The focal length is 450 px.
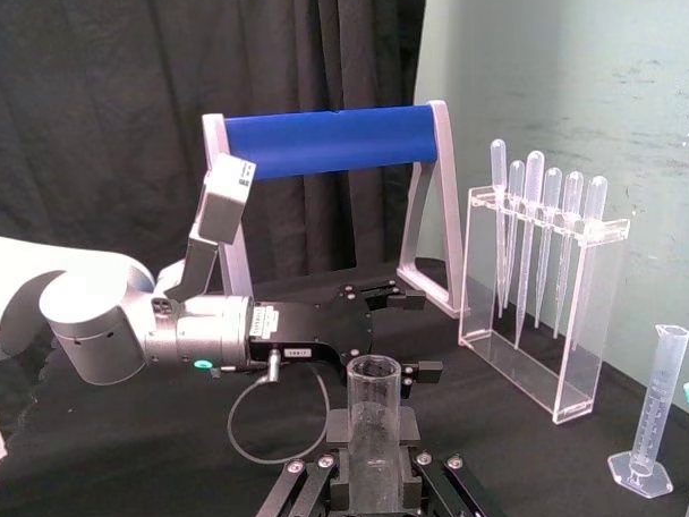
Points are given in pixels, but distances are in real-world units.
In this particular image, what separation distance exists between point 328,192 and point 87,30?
63.3cm

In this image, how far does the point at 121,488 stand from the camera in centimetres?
38.1

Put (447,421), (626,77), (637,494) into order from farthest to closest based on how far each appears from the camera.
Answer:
(626,77) → (447,421) → (637,494)

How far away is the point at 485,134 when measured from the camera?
3.690ft

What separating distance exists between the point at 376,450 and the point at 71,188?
1182 millimetres

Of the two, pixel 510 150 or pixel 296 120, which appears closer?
pixel 296 120

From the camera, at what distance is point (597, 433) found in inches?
16.23

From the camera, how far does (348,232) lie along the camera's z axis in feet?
3.588

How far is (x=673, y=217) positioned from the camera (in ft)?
2.244

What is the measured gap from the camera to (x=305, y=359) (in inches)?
14.32

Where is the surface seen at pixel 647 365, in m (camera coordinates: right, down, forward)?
(0.520, 0.184, 0.758)

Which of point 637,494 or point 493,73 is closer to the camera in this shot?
point 637,494

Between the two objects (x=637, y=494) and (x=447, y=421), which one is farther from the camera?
(x=447, y=421)

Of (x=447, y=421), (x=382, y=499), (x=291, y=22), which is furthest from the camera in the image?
(x=291, y=22)

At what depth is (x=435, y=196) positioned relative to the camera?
2.637 feet

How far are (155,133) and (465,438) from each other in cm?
97.7

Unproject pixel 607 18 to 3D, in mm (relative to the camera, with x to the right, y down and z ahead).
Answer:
(443, -403, 750)

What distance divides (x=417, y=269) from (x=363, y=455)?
0.665m

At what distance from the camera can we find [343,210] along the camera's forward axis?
42.48 inches

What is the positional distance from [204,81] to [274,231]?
1.298 feet

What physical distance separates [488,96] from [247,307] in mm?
950

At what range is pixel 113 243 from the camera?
114.1 centimetres

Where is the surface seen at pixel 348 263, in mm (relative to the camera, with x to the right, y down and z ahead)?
(10, 13, 1133)
